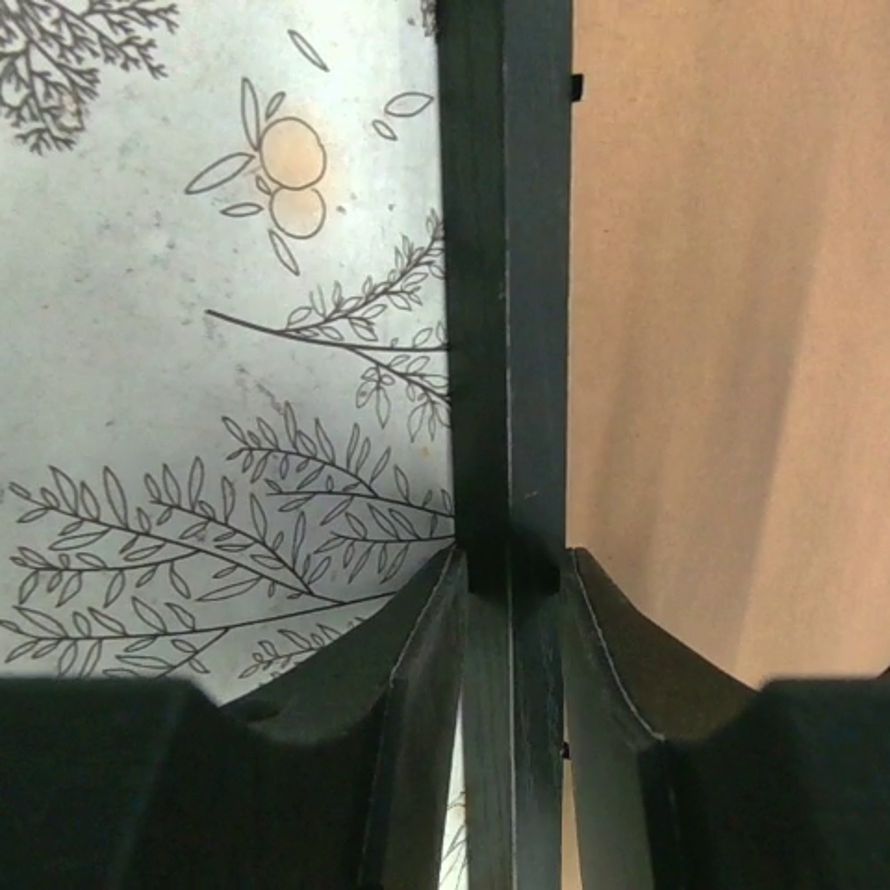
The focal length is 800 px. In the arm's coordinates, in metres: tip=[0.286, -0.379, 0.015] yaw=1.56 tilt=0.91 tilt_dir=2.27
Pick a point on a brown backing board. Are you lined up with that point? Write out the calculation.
Brown backing board: at (814, 143)
Where the gripper would land if lowered straight down: (509, 553)
Gap right in the picture: about 0.102 m
Gap up in the picture: about 0.075 m
Picture right, in the arm's axes = (cos(yaw), sin(yaw)) = (cos(1.56), sin(1.56)) = (0.011, 1.000)
Picture up, in the arm's axes = (-sin(yaw), cos(yaw)) = (-1.000, 0.011)
Move = gap right * picture right + gap up * picture up = 0.102 * (0.011, 1.000) + 0.075 * (-1.000, 0.011) = (-0.074, 0.103) m
Goal = tip + move = (0.286, -0.379) + (-0.074, 0.103) = (0.212, -0.276) m
Distance to move = sqrt((-0.074)^2 + 0.103^2) = 0.127 m
Lined up (within 0.02 m)? 0.127 >= 0.02, so no
